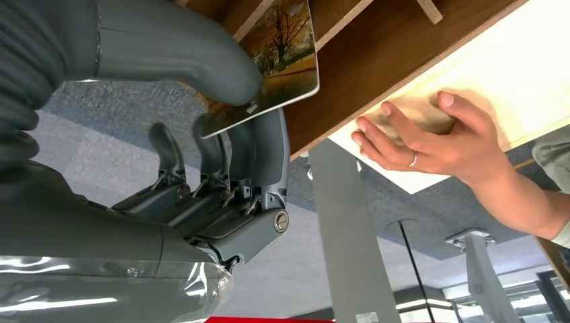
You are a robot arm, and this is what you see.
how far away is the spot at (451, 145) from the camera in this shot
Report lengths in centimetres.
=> Around 29.1 centimetres.
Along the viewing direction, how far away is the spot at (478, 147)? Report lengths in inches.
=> Around 11.6 inches.
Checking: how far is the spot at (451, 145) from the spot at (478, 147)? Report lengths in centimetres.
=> I get 3.0 centimetres.
